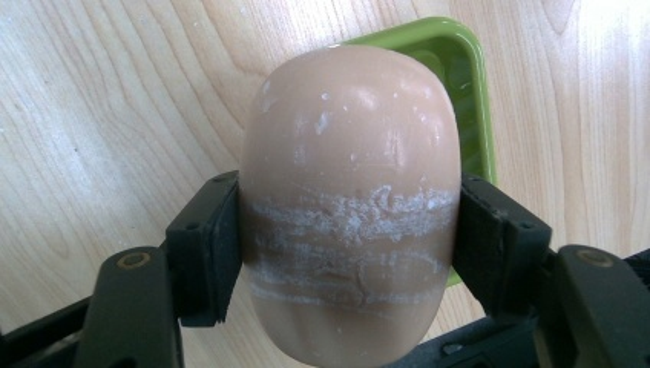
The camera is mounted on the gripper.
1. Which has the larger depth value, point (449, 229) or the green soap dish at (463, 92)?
The green soap dish at (463, 92).
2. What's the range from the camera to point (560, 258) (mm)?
Approximately 67mm.
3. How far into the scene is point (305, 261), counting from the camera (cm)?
Approximately 7.9cm.
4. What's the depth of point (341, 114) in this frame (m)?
Approximately 0.070m.
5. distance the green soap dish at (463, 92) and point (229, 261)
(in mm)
Approximately 130mm.
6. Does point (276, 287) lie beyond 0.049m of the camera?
Yes.
